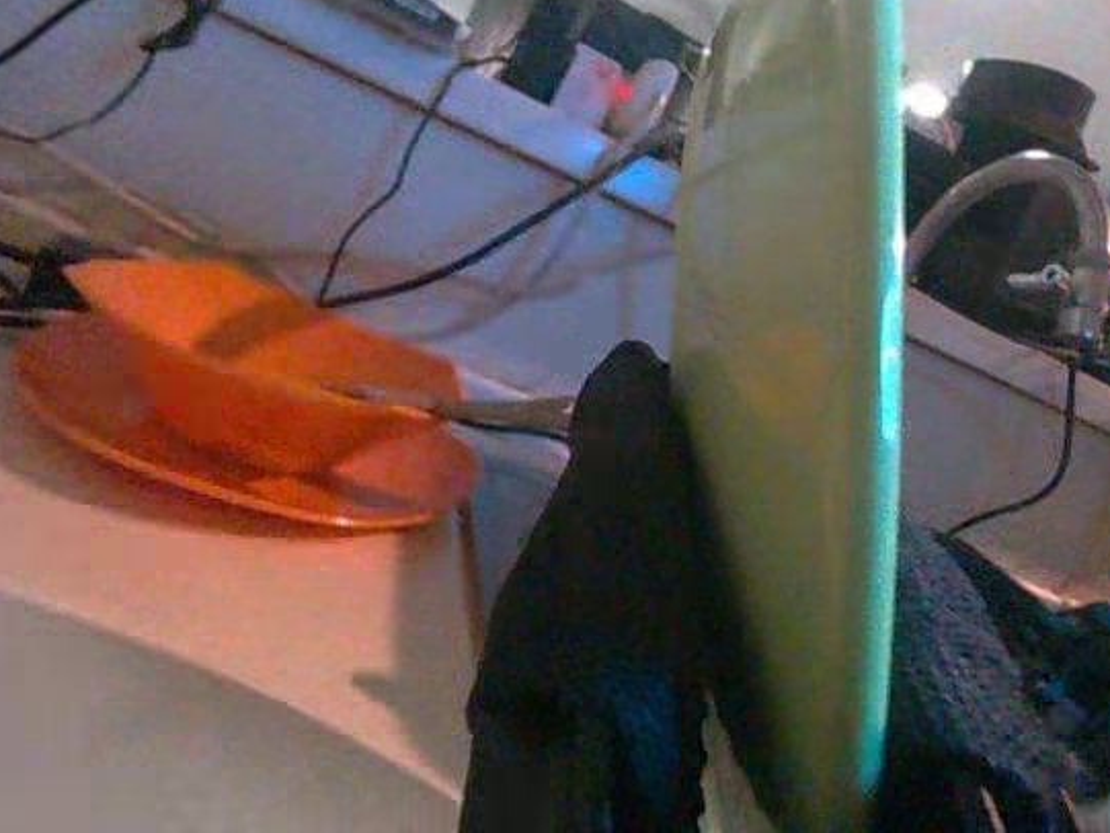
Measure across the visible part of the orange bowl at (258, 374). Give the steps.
Real size ≈ 13.7 cm
Opposite edges: (89, 301), (399, 436)
Size in the image = √((399 − 89)² + (436 − 301)²) = 338 px
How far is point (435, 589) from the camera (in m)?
0.359
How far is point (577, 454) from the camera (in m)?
0.076
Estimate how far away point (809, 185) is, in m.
0.063
